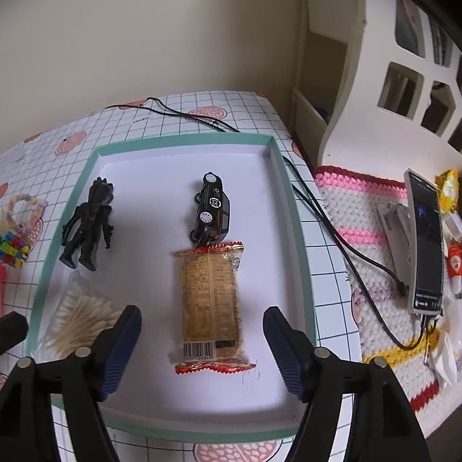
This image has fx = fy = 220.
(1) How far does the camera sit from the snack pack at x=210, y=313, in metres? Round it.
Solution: That's 0.14 metres.
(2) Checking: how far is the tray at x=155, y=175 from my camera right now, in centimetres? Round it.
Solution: About 24 centimetres.
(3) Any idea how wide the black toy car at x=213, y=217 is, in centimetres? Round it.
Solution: Something like 3 centimetres.
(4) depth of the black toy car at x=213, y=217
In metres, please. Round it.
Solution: 0.17 metres or so.
